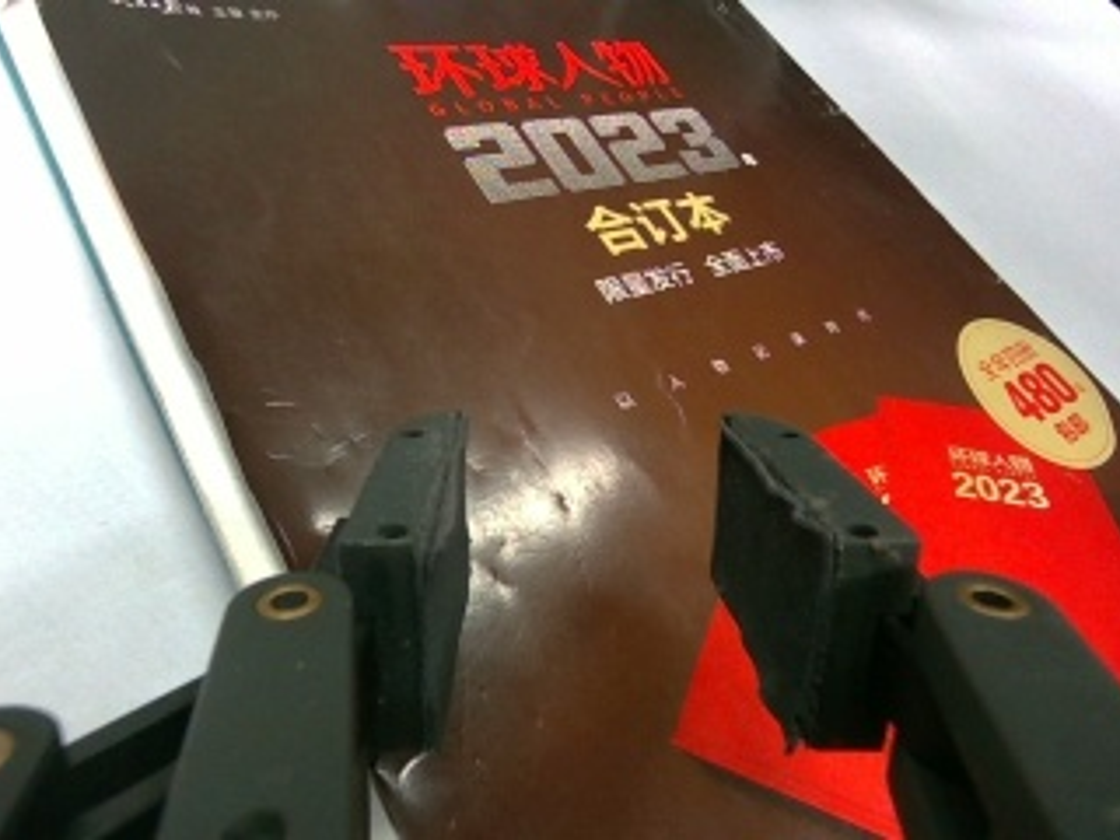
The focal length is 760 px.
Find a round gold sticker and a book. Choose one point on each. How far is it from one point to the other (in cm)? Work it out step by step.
Round gold sticker: pixel (1034, 390), depth ~ 18.3 cm
Book: pixel (530, 215), depth ~ 15.9 cm
Gap across the image ~ 12.7 cm
Depth gap = 18.3 - 15.9 = 2.4 cm
Total distance = sqrt(gap across the image**2 + depth gap**2) = sqrt(12.7**2 + 2.4**2) = 12.9 cm
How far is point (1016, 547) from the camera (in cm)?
15.1
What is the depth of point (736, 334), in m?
0.160
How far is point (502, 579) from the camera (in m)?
0.113
